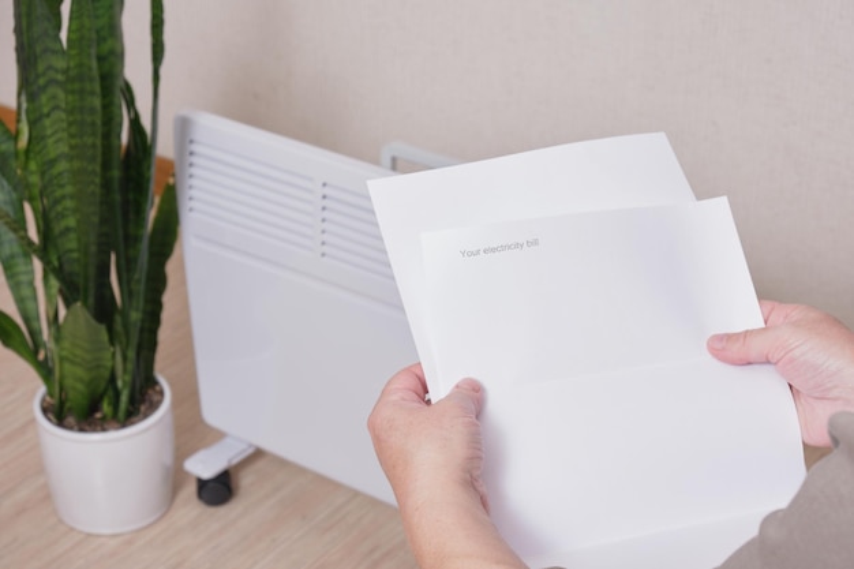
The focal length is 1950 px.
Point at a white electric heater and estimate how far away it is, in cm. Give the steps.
Location: (287, 300)
Edges: (246, 126), (325, 475)
Apparent span = sqrt((325 - 246)^2 + (475 - 126)^2) = 358 px
Actual span: about 35.6 cm
Distance = focal length * actual span / apparent span = 1950 * 35.6 / 358 = 193.9 cm
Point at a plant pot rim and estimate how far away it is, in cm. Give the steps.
Location: (102, 434)
Edges: (40, 425), (168, 411)
Apparent span = sqrt((168 - 40)^2 + (425 - 411)^2) = 129 px
Actual span: about 12.8 cm
Distance = focal length * actual span / apparent span = 1950 * 12.8 / 129 = 193.5 cm
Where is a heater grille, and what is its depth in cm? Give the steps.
Location: (287, 208)
Edges: (186, 172), (382, 243)
Apparent span = sqrt((382 - 186)^2 + (243 - 172)^2) = 208 px
Actual span: about 20.4 cm
Distance = focal length * actual span / apparent span = 1950 * 20.4 / 208 = 191.2 cm
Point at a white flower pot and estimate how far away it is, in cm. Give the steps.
Location: (109, 471)
Edges: (47, 476), (173, 464)
Apparent span = sqrt((173 - 47)^2 + (476 - 464)^2) = 127 px
Actual span: about 12.8 cm
Distance = focal length * actual span / apparent span = 1950 * 12.8 / 127 = 196.5 cm
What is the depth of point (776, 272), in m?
1.958
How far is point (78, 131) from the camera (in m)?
1.794
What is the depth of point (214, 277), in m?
1.981
